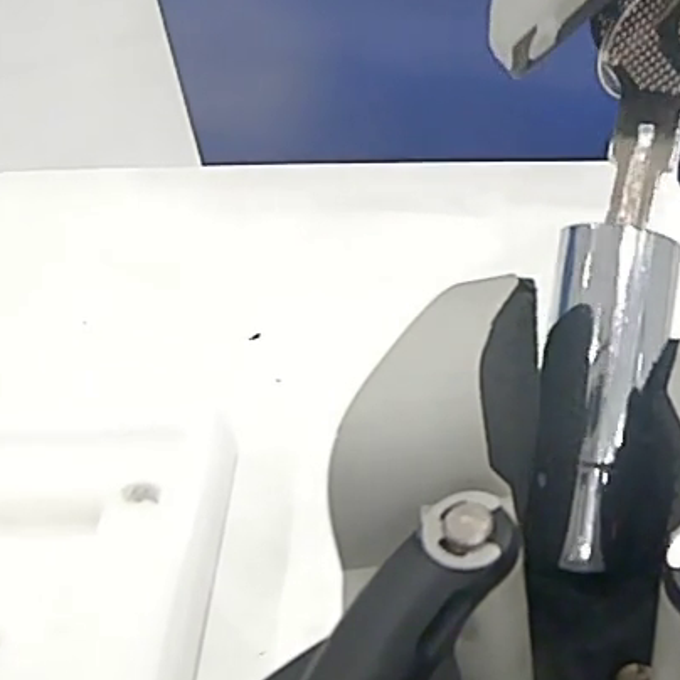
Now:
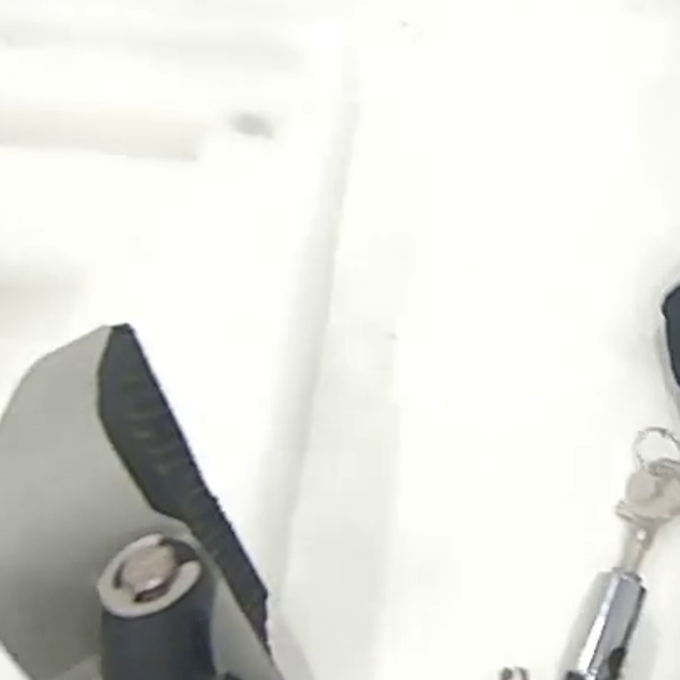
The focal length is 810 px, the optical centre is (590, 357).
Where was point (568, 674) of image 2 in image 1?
out of view
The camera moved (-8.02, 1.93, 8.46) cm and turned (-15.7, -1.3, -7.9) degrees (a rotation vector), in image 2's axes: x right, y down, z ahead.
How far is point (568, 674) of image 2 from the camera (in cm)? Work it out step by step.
Same point in image 1: out of view, so can't triangulate
Depth ≈ 26.7 cm
